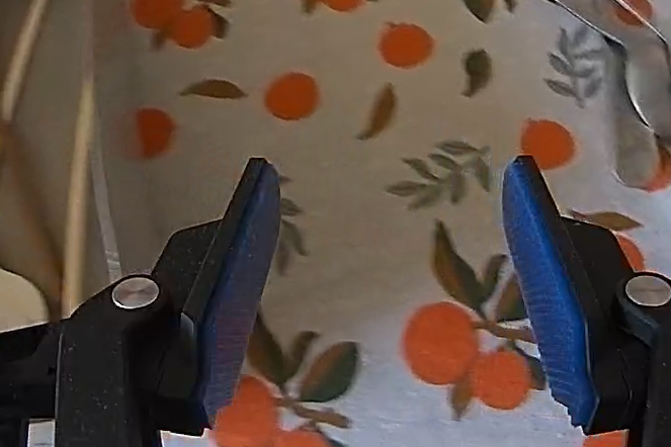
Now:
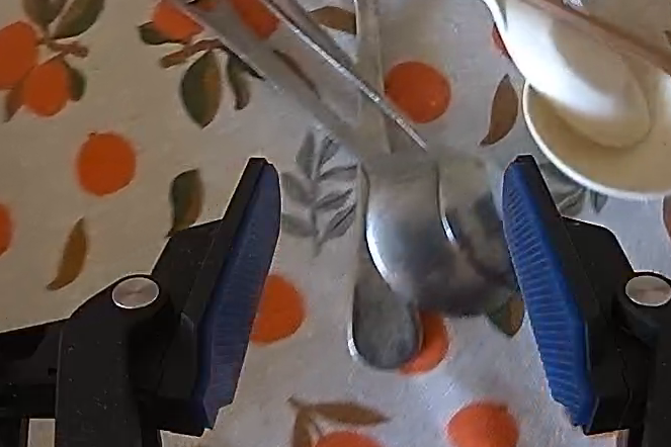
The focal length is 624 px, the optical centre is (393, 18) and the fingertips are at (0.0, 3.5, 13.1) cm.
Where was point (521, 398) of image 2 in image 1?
out of view
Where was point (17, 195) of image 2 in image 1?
[322, 69]
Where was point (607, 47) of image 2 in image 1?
out of view
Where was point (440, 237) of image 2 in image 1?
out of view
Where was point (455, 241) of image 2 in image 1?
out of view
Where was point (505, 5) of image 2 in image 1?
out of view
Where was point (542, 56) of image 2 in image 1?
out of view
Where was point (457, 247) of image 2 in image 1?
out of view
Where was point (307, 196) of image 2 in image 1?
[567, 69]
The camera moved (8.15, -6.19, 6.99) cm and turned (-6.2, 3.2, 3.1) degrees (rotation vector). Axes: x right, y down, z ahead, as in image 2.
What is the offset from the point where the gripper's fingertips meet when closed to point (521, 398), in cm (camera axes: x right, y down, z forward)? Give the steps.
Match in image 1: out of view, so can't triangulate
Depth by eye: about 14.7 cm
Right of the camera: about 3.5 cm
Down from the camera: about 10.6 cm
Offset = (right, down, depth) - fingertips = (3.5, 10.6, 14.7) - (0.0, 3.5, 13.1) = (3.5, 7.1, 1.6) cm
If I closed now, would that point be between the fingertips? no
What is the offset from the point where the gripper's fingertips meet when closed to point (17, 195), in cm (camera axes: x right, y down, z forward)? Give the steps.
Match in image 1: (322, 69)
Lens distortion: too large to triangulate
Depth by eye: about 16.9 cm
Right of the camera: about -12.2 cm
Down from the camera: about 5.7 cm
Offset = (right, down, depth) - fingertips = (-12.2, 5.7, 16.9) - (0.0, 3.5, 13.1) = (-12.2, 2.2, 3.8) cm
If I closed now, would that point be between the fingertips? no
